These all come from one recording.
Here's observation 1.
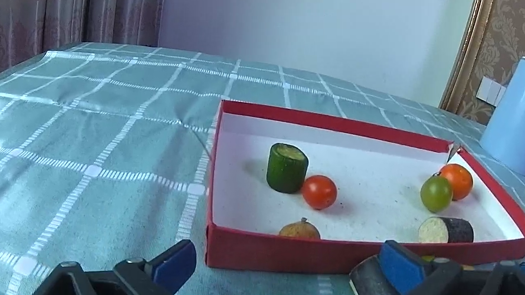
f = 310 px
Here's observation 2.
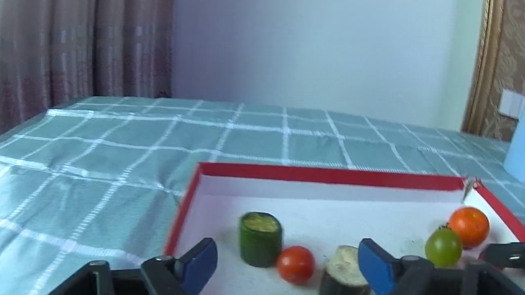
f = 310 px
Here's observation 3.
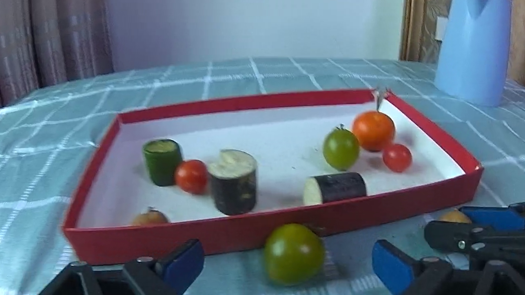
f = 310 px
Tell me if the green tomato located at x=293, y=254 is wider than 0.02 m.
Yes
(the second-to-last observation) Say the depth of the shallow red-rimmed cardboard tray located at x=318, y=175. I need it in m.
Approximately 0.30 m
